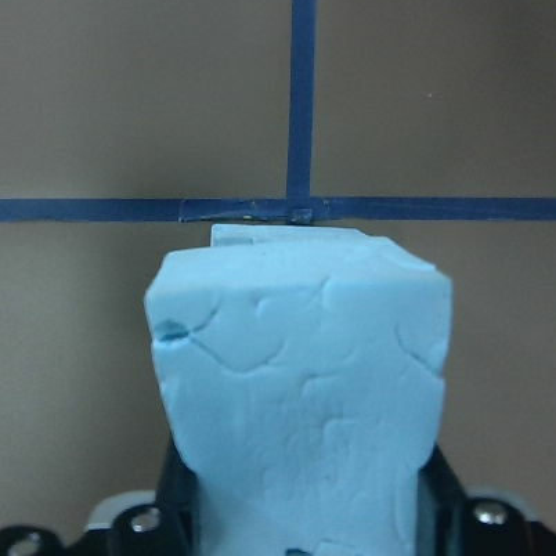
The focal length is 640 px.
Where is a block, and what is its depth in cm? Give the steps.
Position in the image: (300, 340)
Edges: (161, 390), (443, 390)
Size in pixels = 443 − 161 = 282 px
Real size ≈ 5.9 cm
Distance from the camera = focal length × real size ÷ size in pixels = 640 × 5.9 ÷ 282 = 13.4 cm
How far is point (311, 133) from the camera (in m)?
0.262
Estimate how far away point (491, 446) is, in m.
0.276
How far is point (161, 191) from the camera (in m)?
0.262
